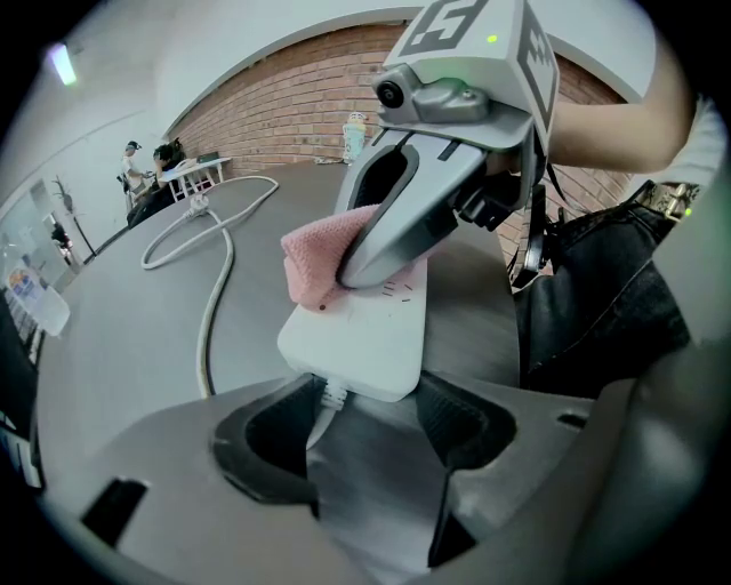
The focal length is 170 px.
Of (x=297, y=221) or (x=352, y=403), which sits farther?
(x=297, y=221)

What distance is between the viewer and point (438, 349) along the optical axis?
0.13 metres

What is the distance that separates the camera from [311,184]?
1.312 feet

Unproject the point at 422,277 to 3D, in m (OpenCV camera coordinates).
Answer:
(0.048, -0.011, 0.144)

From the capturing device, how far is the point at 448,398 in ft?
0.16

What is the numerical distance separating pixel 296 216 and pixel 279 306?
18.6 cm

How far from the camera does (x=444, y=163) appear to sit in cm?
8.4

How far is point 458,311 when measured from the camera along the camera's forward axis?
158 mm

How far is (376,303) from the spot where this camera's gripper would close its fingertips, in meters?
0.04

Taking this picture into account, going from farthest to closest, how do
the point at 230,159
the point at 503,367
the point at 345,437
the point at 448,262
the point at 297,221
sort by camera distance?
the point at 230,159, the point at 297,221, the point at 448,262, the point at 503,367, the point at 345,437

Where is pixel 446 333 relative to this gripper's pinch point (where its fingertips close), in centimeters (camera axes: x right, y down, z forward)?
(6.1, -1.6, 3.0)

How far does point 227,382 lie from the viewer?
9.3 cm

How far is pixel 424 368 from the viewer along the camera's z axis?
4.61 inches

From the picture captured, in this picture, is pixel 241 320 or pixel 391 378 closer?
pixel 391 378

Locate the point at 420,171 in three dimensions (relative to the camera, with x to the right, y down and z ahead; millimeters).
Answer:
(34, -75, 94)

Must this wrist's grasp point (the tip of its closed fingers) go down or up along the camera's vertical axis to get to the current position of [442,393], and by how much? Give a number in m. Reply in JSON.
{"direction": "up", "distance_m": 0.017}

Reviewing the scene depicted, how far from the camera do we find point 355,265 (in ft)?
0.37

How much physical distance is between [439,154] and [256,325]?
0.593ft

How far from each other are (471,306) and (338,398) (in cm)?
15.2

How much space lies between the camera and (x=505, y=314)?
161 mm

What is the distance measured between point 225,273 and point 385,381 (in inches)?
7.38

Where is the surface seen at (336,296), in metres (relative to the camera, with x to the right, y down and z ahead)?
(-0.022, 0.005, 0.126)

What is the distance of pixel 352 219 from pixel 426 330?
0.11 meters

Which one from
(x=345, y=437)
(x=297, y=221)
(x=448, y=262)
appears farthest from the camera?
(x=297, y=221)

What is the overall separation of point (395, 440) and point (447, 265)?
19.5 centimetres

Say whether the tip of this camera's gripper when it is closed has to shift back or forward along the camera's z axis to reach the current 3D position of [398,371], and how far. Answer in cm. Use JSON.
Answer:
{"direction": "back", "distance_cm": 2.3}

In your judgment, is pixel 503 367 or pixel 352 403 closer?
pixel 352 403
